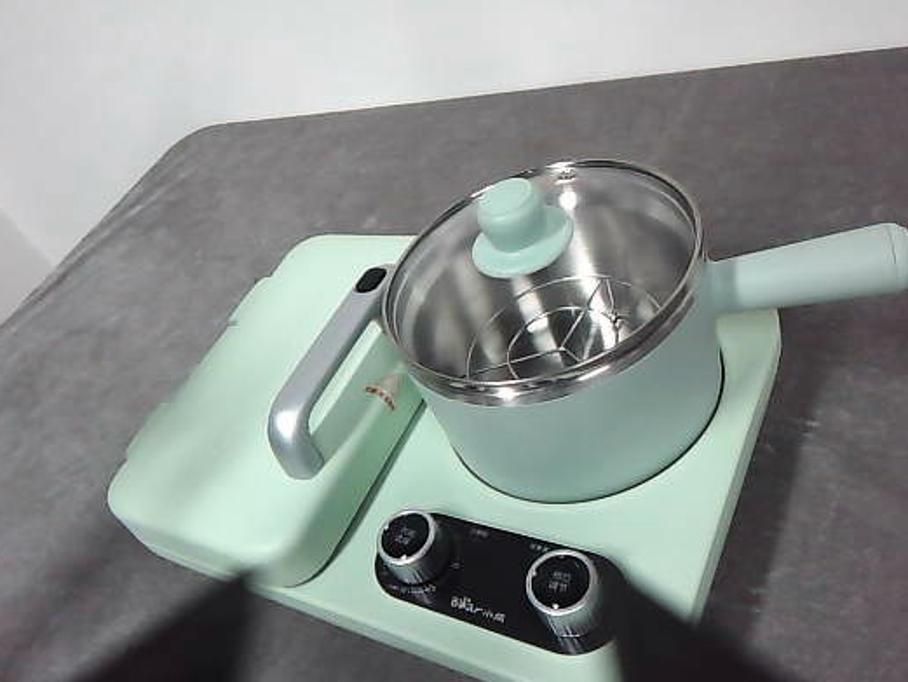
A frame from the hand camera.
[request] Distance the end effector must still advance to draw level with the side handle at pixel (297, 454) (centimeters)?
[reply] 27.6 centimeters from the fingertips.
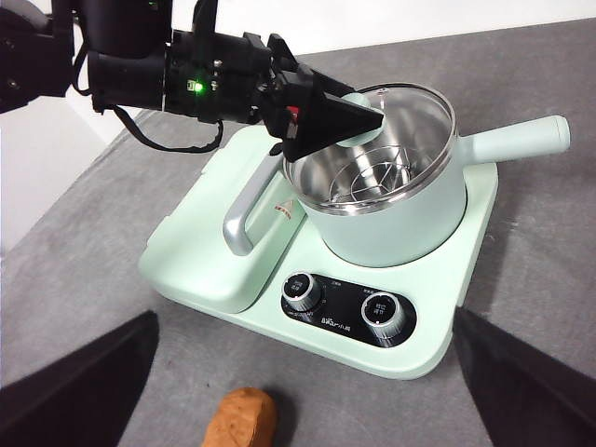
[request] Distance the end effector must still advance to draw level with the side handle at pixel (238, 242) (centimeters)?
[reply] 27.8 centimeters from the fingertips.
